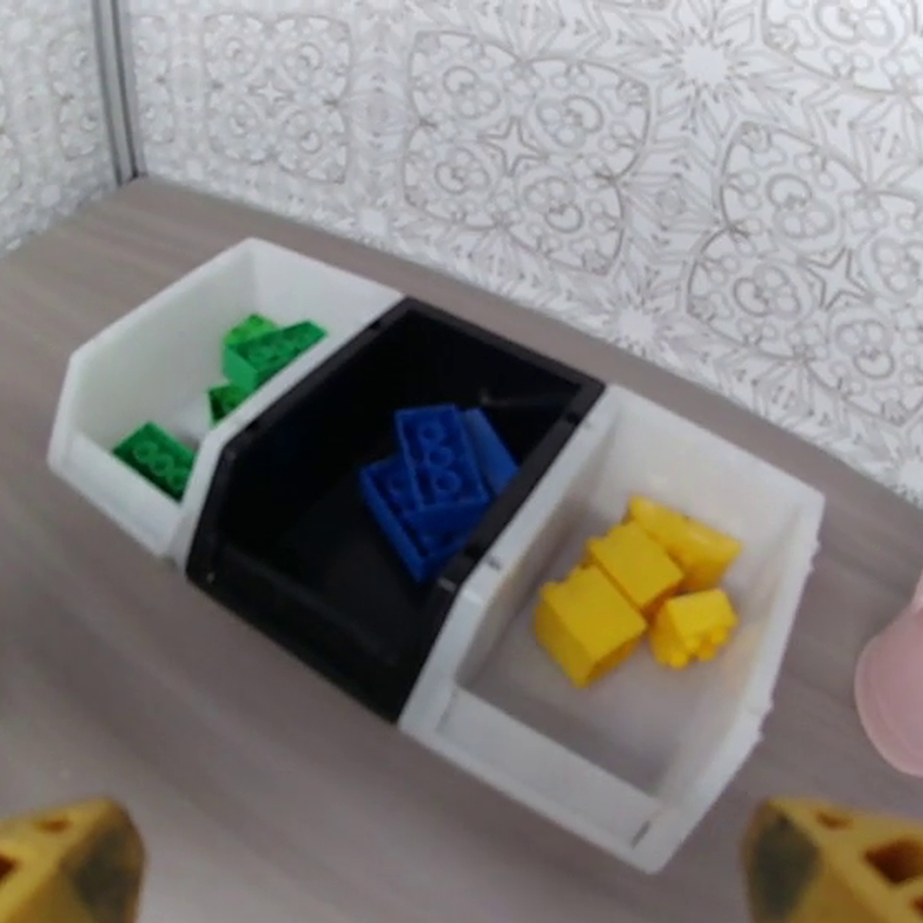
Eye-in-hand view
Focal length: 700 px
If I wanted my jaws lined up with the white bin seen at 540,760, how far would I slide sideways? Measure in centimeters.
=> 3.2 right
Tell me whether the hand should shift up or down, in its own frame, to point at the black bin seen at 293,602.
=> down
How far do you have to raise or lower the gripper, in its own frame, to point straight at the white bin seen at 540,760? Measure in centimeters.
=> 11.2 down
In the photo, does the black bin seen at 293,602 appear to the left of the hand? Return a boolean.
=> true
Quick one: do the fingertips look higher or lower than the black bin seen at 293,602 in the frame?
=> lower
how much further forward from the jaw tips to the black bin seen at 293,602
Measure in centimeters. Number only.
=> 17.4
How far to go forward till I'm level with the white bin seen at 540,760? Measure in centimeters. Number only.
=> 11.9
